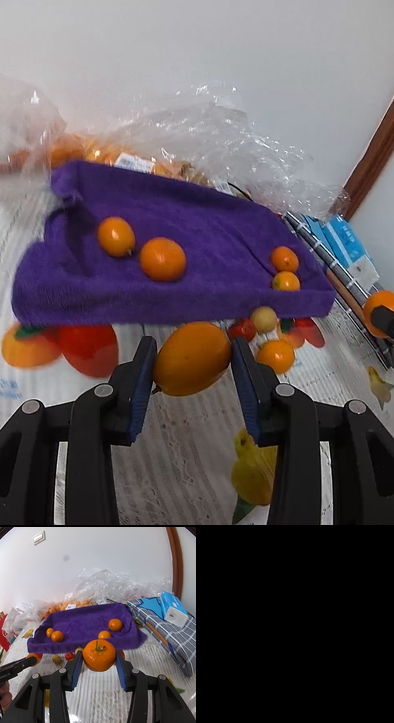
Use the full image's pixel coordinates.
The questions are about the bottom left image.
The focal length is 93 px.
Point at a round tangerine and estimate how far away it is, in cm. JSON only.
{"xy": [99, 657], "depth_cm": 9.8}
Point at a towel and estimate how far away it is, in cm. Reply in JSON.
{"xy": [85, 620], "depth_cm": 35.7}
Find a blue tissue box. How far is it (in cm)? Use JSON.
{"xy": [172, 608], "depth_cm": 21.1}
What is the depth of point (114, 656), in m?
0.10
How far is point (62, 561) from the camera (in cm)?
38.1
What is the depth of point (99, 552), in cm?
36.0
